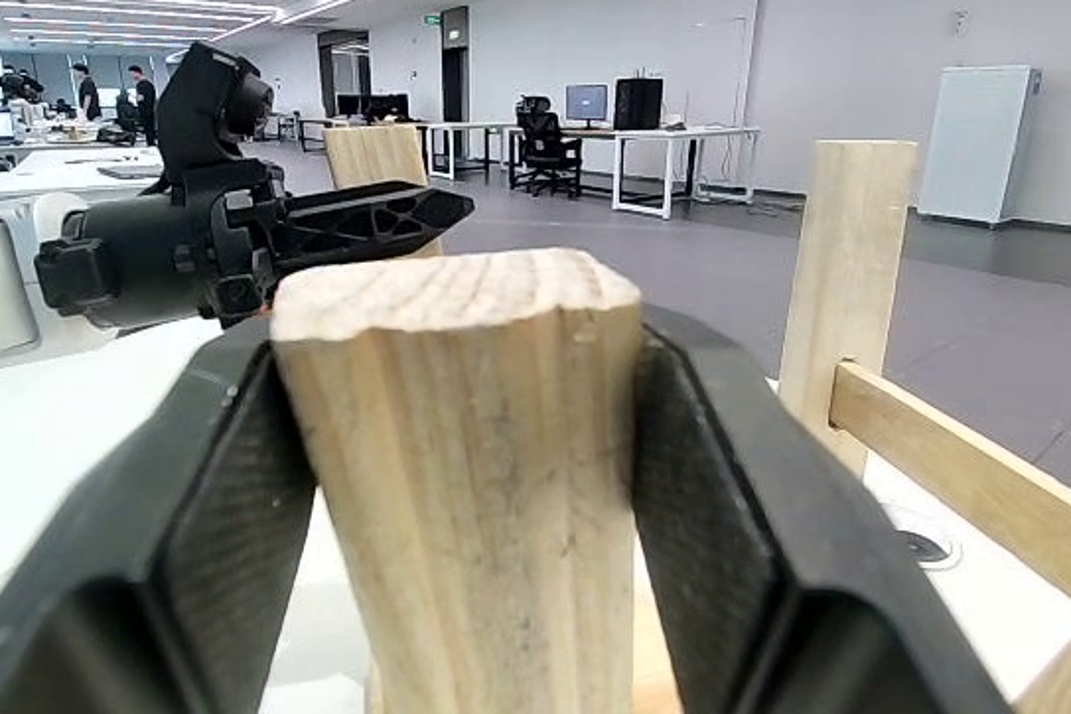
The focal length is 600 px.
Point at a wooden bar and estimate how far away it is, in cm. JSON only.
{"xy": [456, 383], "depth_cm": 7.3}
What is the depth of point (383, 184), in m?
0.232
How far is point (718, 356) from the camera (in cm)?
7.1
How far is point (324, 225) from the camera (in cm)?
22.1
